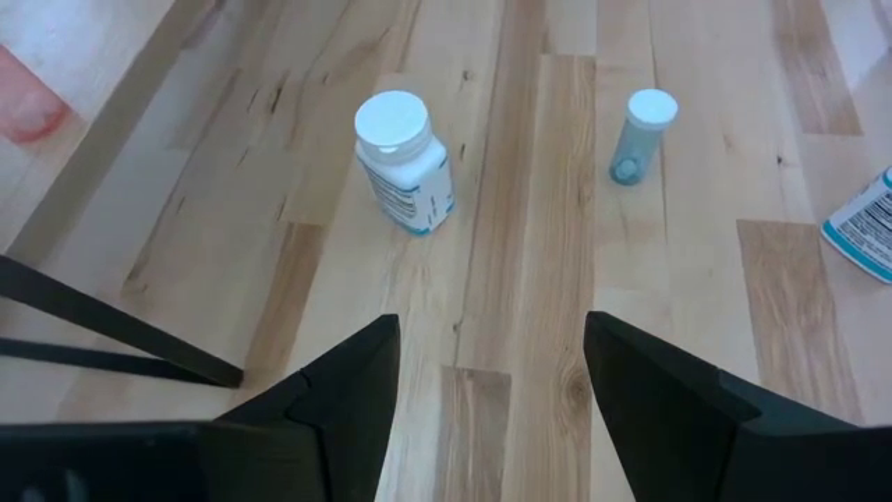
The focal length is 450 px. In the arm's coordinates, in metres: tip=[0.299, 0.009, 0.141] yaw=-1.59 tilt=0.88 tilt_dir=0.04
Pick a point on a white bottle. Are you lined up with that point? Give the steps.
White bottle: at (400, 152)
Where the gripper would land if lowered straight down: (491, 433)
Gap right in the image ≈ -0.041 m
Gap up in the image ≈ 0.123 m
Image right, in the arm's axes = (cos(yaw), sin(yaw)) = (cos(-1.59), sin(-1.59)) = (-0.019, -1.000)
Image up, in the arm's axes = (-sin(yaw), cos(yaw)) = (1.000, -0.019)
Move = gap right × image right + gap up × image up = -0.041 × (-0.019, -1.000) + 0.123 × (1.000, -0.019) = (0.124, 0.039) m
Goal = tip + move = (0.299, 0.009) + (0.124, 0.039) = (0.423, 0.048) m
Length of the move = √(0.124² + 0.039²) = 0.130 m
Lined up (within 0.02 m)? 0.130 ≥ 0.02, so no
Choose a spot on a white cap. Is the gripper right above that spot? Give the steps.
White cap: at (651, 112)
Where the gripper would land if lowered straight down: (491, 433)
Gap right in the image ≈ 0.096 m
Gap up in the image ≈ 0.156 m
Image right, in the arm's axes = (cos(yaw), sin(yaw)) = (cos(-1.59), sin(-1.59)) = (-0.019, -1.000)
Image up, in the arm's axes = (-sin(yaw), cos(yaw)) = (1.000, -0.019)
Move = gap right × image right + gap up × image up = 0.096 × (-0.019, -1.000) + 0.156 × (1.000, -0.019) = (0.154, -0.099) m
Goal = tip + move = (0.299, 0.009) + (0.154, -0.099) = (0.453, -0.090) m
Length of the move = √(0.154² + (-0.099)²) = 0.183 m
Lined up (within 0.02 m)? 0.183 ≥ 0.02, so no
